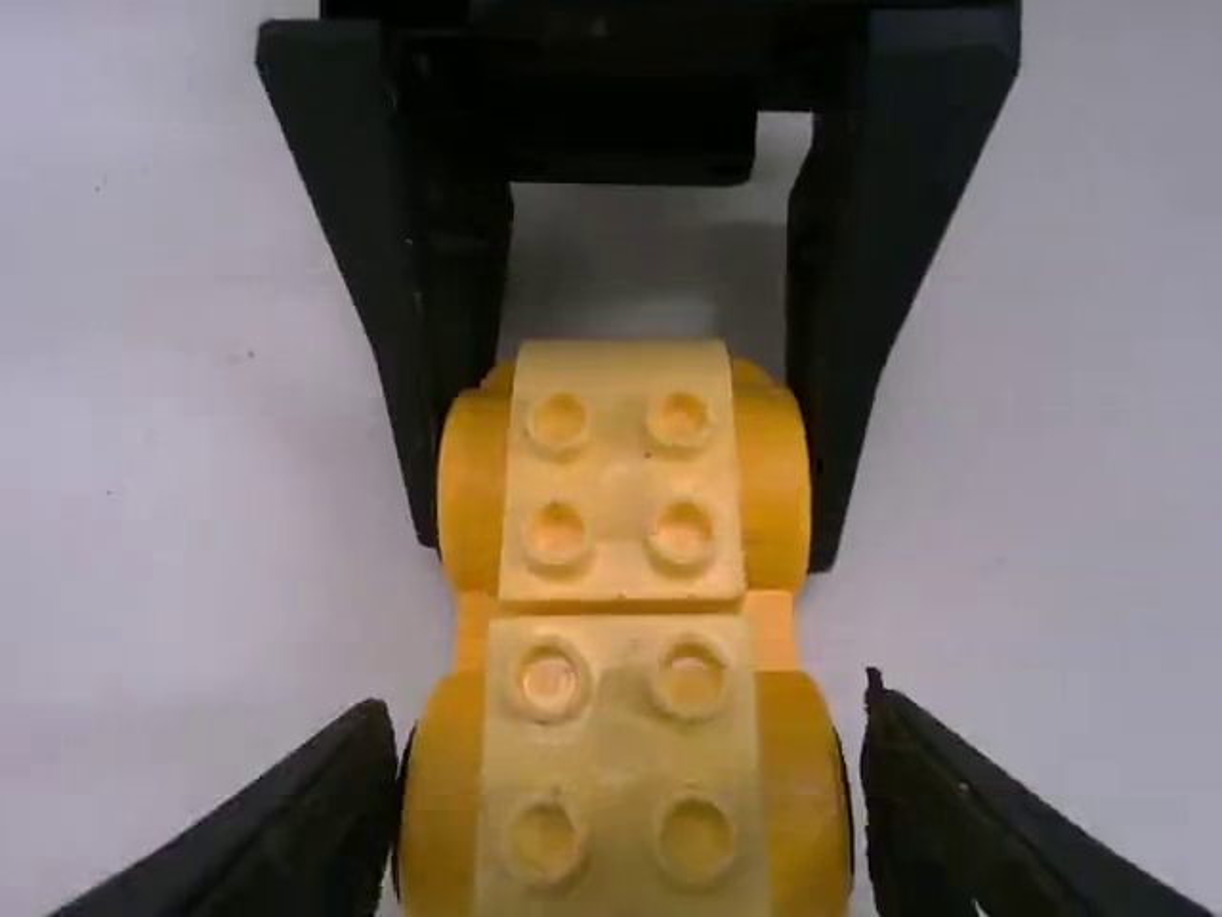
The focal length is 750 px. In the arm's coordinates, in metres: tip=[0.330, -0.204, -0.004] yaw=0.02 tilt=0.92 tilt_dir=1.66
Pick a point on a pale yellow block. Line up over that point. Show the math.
Pale yellow block: pixel (621, 793)
Going straight down, the gripper lands at: (631, 736)
Error right in the picture ≈ 0.000 m
Error up in the picture ≈ -0.007 m
Picture right, in the arm's axes = (cos(yaw), sin(yaw)) = (cos(0.02), sin(0.02)) = (1.000, 0.020)
Picture up, in the arm's axes = (-sin(yaw), cos(yaw)) = (-0.020, 1.000)
Move = error right × picture right + error up × picture up = 0.000 × (1.000, 0.020) + (-0.007) × (-0.020, 1.000) = (0.000, -0.007) m
Goal = tip + move = (0.330, -0.204) + (0.000, -0.007) = (0.330, -0.211) m
Distance to move = √(0.000² + (-0.007)²) = 0.007 m
Lined up to begin with (within 0.02 m)? 0.007 < 0.02, so yes
